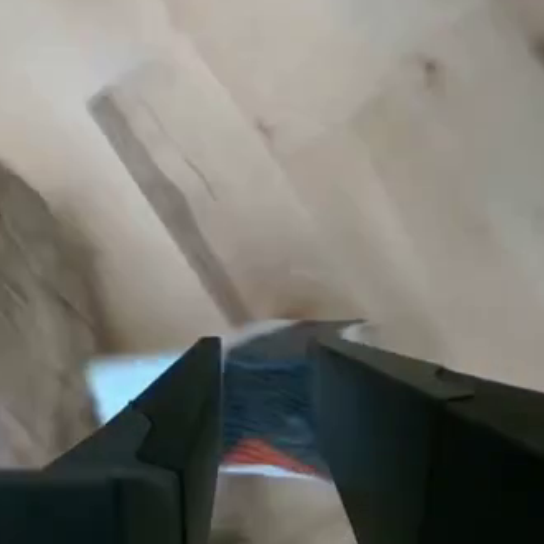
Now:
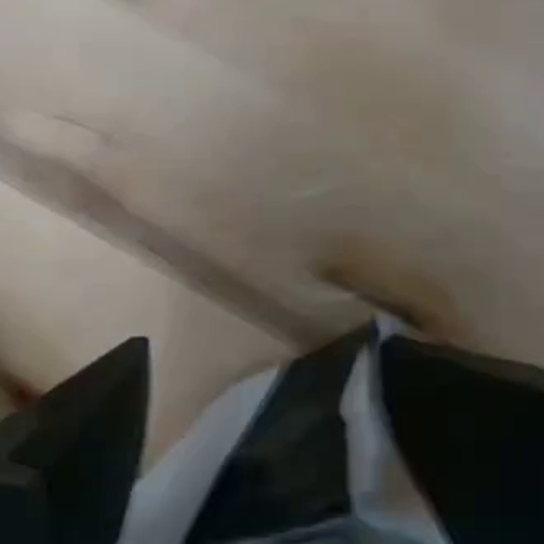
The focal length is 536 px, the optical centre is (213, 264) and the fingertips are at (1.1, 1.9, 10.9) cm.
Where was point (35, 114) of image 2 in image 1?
[176, 153]
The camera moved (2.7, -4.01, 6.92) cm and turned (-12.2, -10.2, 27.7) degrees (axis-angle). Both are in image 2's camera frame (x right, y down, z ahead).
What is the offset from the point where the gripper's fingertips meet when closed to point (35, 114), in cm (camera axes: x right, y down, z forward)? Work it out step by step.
Match in image 1: (176, 153)
Lens distortion: small
Without the rotation = (176, 153) rotated by (12.2, 10.2, -27.7) degrees = (190, 41)
Disparity in x = 190 - 35 = 155 px
Pixels from centre = 190 - 213 = -23 px
Depth = (focal length · move right - pixels from centre · move ahead) / disparity = (536 · 2.7 - (-23) · 6.92) / 155 = (1447.2 - (-159.16)) / 155 = 1606.36 / 155 = 10.4 cm
Right of the camera = (x - centre x) · depth / focal length = (35 - 213) · 10.4 / 536 = -3.5 cm
Down from the camera = (y - centre y) · depth / focal length = (114 - 264) · 10.4 / 536 = -2.9 cm
Offset = (right, down, depth) - fingertips = (-3.5, -2.9, 10.4) - (1.1, 1.9, 10.9) = (-4.6, -4.8, -0.5) cm
Is that point where the fingertips would close? no
